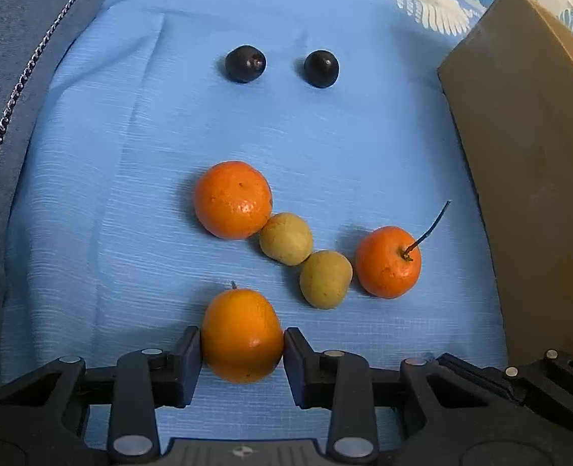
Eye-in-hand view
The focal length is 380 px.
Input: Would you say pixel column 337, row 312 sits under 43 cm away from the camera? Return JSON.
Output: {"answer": true}
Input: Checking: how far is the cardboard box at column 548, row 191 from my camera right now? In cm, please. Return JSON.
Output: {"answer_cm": 22}
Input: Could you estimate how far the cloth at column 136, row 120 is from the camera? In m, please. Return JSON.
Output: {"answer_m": 0.20}
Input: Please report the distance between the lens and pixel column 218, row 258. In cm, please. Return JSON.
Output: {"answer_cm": 19}
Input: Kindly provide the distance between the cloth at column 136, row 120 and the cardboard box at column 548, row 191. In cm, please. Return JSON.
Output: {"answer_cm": 27}
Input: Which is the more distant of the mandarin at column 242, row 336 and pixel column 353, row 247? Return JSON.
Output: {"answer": "pixel column 353, row 247"}
